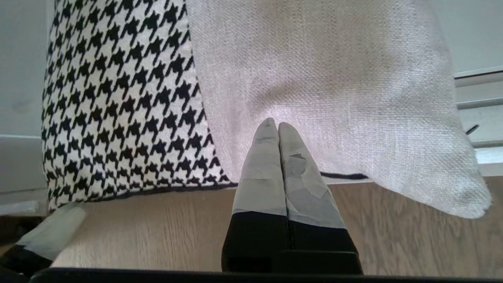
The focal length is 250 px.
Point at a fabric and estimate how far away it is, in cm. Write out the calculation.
Pixel: (332, 66)
Opposite edges: (206, 109), (456, 109)
Size in pixels = 456 - 206 = 250 px
Actual size ~ 17.0 cm
Distance = focal length * actual size / size in pixels = 250 * 17.0 / 250 = 17.0 cm
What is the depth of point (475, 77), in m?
0.25
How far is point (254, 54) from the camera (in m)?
0.18
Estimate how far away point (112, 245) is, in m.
0.48
